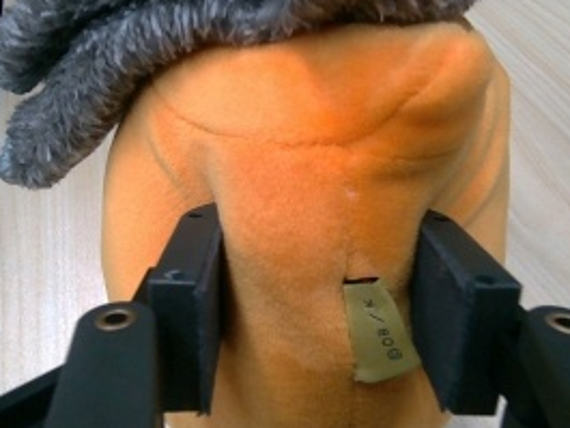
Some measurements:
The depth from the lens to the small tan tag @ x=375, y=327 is 81 millimetres.
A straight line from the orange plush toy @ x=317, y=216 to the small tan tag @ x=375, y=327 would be 22 millimetres long.
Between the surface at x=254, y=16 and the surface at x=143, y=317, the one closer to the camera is the surface at x=143, y=317.
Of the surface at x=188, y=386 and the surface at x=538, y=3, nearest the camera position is the surface at x=188, y=386.
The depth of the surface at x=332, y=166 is 75 millimetres.
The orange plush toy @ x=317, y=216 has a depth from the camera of 77 millimetres.
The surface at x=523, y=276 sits 201 millimetres from the camera.
